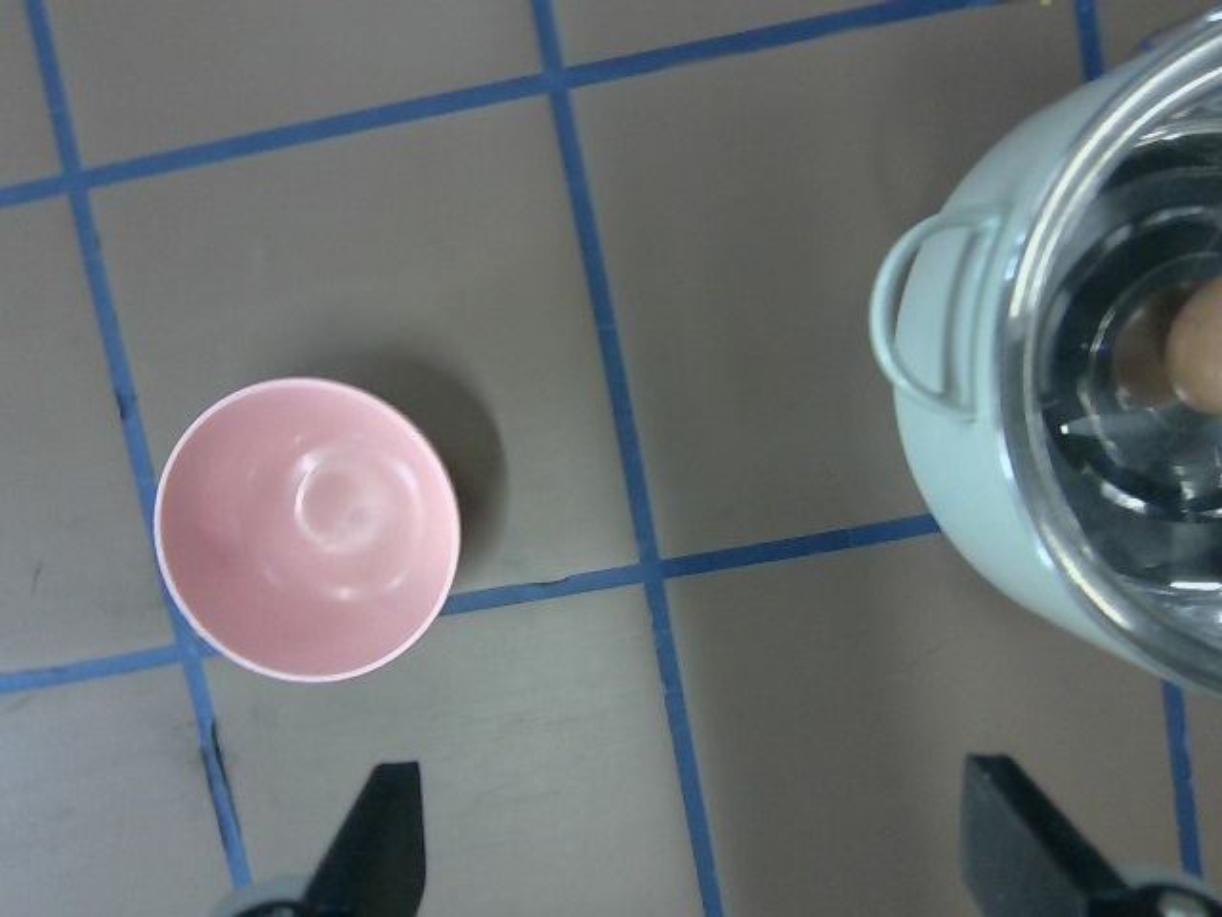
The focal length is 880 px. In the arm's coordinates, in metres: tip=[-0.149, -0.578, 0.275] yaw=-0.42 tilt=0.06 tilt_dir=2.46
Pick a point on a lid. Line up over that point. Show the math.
Lid: pixel (1114, 319)
Going straight down, the gripper lands at: (672, 528)
Gap right in the image ≈ 0.188 m
Gap up in the image ≈ 0.095 m
Image right, in the arm's axes = (cos(yaw), sin(yaw)) = (cos(-0.42), sin(-0.42)) = (0.913, -0.408)
Image up, in the arm's axes = (-sin(yaw), cos(yaw)) = (0.408, 0.913)
Move = gap right × image right + gap up × image up = 0.188 × (0.913, -0.408) + 0.095 × (0.408, 0.913) = (0.210, 0.010) m
New position = tip + move = (-0.149, -0.578) + (0.210, 0.010) = (0.061, -0.568) m
Distance to move = √(0.210² + 0.010²) = 0.210 m
Lined up to begin with (within 0.02 m)? 0.210 ≥ 0.02, so no
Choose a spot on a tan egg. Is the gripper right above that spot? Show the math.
Tan egg: pixel (1194, 342)
Going straight down, the gripper lands at: (672, 528)
Gap right in the image ≈ 0.201 m
Gap up in the image ≈ 0.083 m
Image right, in the arm's axes = (cos(yaw), sin(yaw)) = (cos(-0.42), sin(-0.42)) = (0.913, -0.408)
Image up, in the arm's axes = (-sin(yaw), cos(yaw)) = (0.408, 0.913)
Move = gap right × image right + gap up × image up = 0.201 × (0.913, -0.408) + 0.083 × (0.408, 0.913) = (0.217, -0.006) m
New position = tip + move = (-0.149, -0.578) + (0.217, -0.006) = (0.068, -0.584) m
Distance to move = √(0.217² + (-0.006)²) = 0.217 m
Lined up (within 0.02 m)? 0.217 ≥ 0.02, so no
